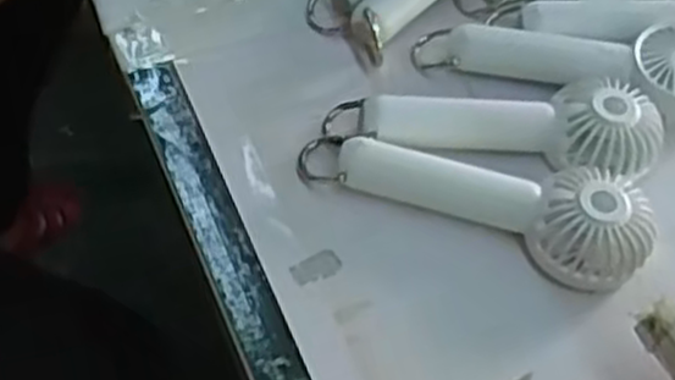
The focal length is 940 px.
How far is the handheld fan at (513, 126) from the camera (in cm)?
46.8
